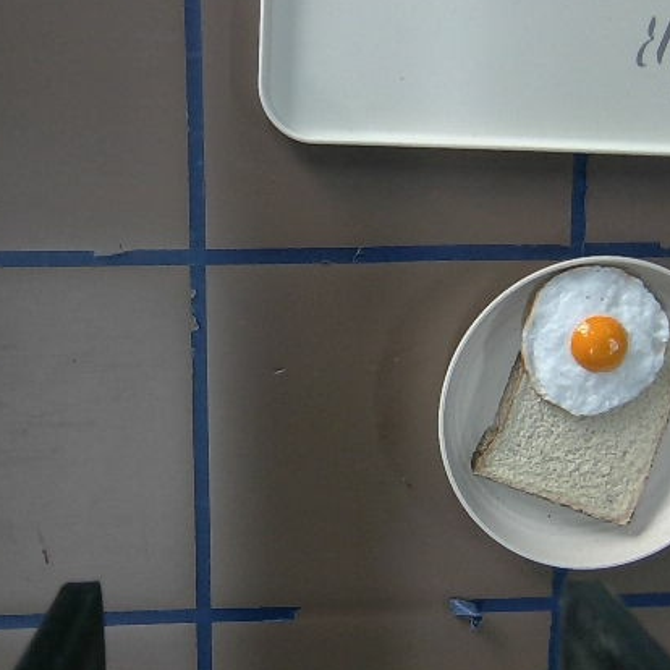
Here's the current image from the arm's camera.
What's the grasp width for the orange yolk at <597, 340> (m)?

Roughly 0.032m.

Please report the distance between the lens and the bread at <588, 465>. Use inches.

About 18.7in.

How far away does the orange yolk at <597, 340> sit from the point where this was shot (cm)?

I'd estimate 44.6cm.

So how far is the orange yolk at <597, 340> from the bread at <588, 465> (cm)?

Around 8.4cm.

